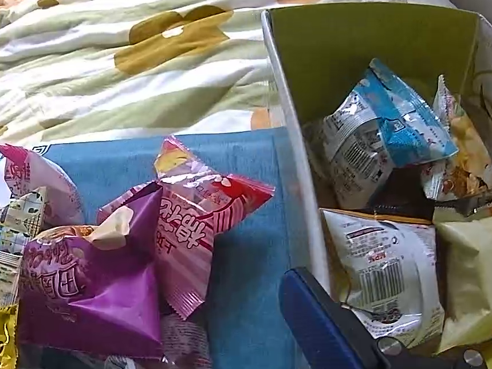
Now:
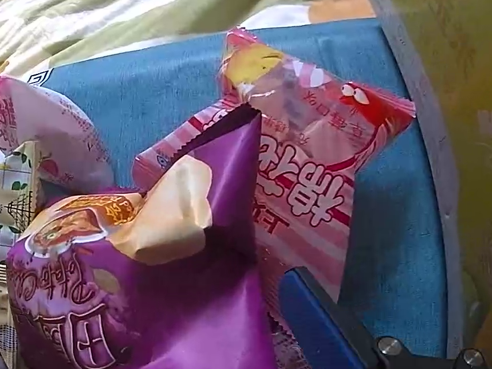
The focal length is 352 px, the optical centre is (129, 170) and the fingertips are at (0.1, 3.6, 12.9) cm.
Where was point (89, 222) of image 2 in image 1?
[72, 232]
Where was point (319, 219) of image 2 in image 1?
[192, 244]
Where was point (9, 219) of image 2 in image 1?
[23, 229]
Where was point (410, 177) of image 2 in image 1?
[271, 233]
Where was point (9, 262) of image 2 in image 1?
[26, 249]
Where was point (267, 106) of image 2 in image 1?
[169, 184]
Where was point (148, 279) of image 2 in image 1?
[98, 256]
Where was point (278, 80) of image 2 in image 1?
[180, 171]
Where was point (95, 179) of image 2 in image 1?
[73, 220]
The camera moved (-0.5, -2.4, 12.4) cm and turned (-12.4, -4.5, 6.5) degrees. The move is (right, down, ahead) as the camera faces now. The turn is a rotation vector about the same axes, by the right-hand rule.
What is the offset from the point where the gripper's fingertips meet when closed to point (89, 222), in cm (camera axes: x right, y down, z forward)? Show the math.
Same point in image 1: (72, 232)
Lens distortion: small
With the camera's turn undone = (72, 232) rotated by (12.4, 4.5, -6.5) degrees = (104, 159)
Shift in y = 159 - 222 = -63 px
Pixels from centre = 159 - 170 = -11 px
Depth = (focal length * move down - pixels from centre * move ahead) / shift = (352 * (-2.4) - (-11) * 12.4) / (-63) = (-844.8 - (-136.4)) / (-63) = -708.4 / (-63) = 11.2 cm
Right of the camera = (x - centre x) * depth / focal length = (89 - 129) * 11.2 / 352 = -1.3 cm
Down from the camera = (y - centre y) * depth / focal length = (222 - 170) * 11.2 / 352 = 1.7 cm
From the fingertips = (right, down, depth) - fingertips = (-1.3, 1.7, 11.2) - (0.1, 3.6, 12.9) = (-1.4, -1.9, -1.7) cm
Between the fingers? no
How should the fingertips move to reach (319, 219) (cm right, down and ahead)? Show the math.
Same point in image 1: (192, 244)
Lens distortion: too large to triangulate
Estimated depth ≈ 11.5 cm
Right of the camera ≈ 7.0 cm
Down from the camera ≈ 1.8 cm
From the fingertips = (right, down, depth) - fingertips = (7.0, 1.8, 11.5) - (0.1, 3.6, 12.9) = (6.9, -1.8, -1.4) cm
Between the fingers? no
